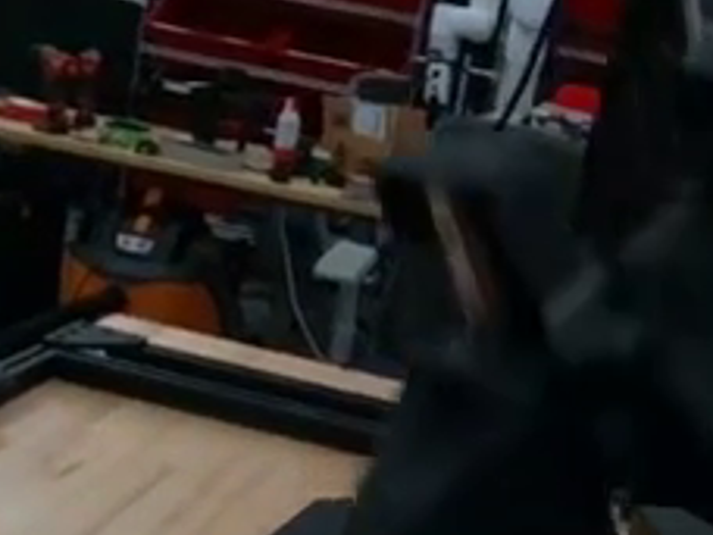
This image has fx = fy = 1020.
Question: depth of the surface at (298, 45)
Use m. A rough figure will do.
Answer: 3.8 m

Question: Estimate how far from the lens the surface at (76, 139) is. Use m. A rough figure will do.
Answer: 3.0 m

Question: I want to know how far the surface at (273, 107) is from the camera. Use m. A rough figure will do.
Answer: 3.2 m

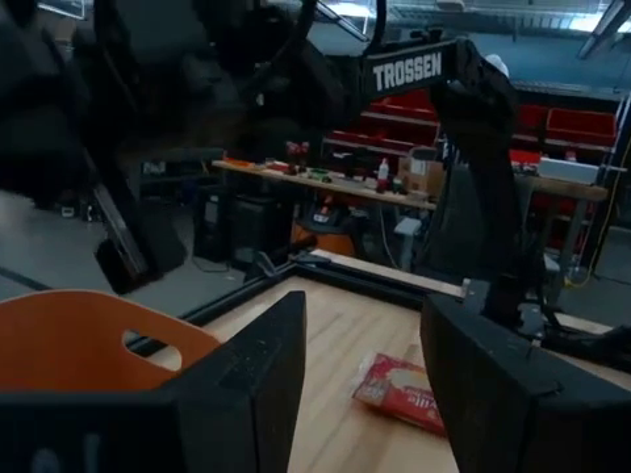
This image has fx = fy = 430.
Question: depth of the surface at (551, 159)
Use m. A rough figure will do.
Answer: 2.1 m

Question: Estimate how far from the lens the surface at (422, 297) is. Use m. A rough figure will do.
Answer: 0.7 m

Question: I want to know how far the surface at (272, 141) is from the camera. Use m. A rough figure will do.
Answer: 0.3 m

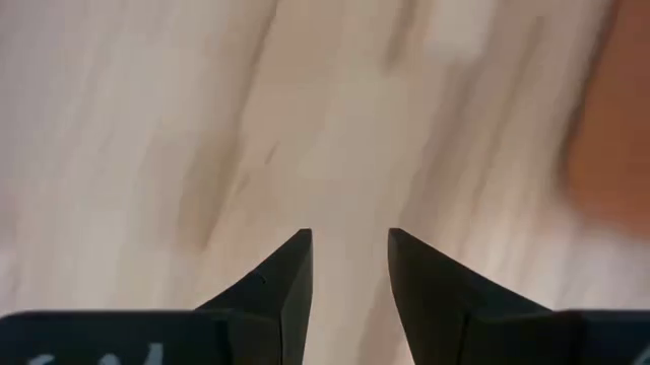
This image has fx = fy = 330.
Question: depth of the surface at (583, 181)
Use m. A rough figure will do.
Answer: 0.2 m

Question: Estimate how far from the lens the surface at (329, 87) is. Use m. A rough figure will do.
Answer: 0.2 m

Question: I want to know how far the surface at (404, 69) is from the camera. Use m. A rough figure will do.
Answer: 0.2 m

